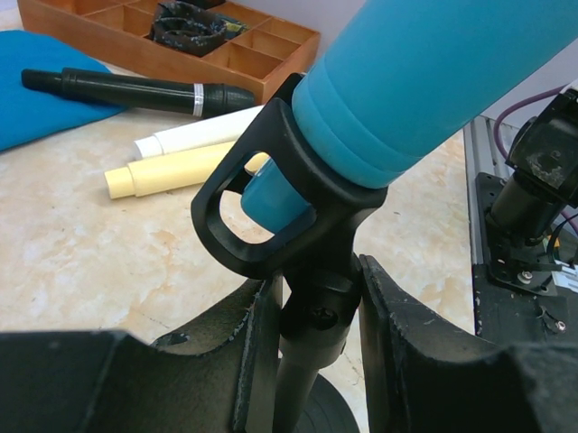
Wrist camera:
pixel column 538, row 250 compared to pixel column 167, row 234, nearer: pixel column 167, row 234
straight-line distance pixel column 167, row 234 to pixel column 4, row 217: 12.3 centimetres
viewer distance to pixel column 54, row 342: 3.5 centimetres
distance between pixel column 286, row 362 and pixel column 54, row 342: 10.7 centimetres
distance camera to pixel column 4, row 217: 32.4 centimetres
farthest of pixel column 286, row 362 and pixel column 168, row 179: pixel column 168, row 179
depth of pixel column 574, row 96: 33.5 centimetres
